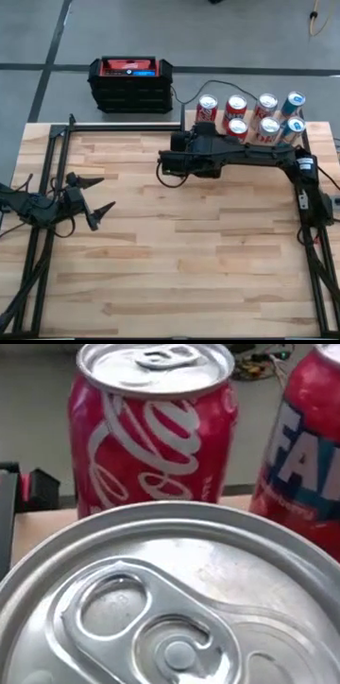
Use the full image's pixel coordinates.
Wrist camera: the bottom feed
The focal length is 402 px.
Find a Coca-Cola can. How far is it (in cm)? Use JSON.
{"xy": [155, 413], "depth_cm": 12.6}
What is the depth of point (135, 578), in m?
0.069
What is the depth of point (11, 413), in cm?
226.9
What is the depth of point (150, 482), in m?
0.138
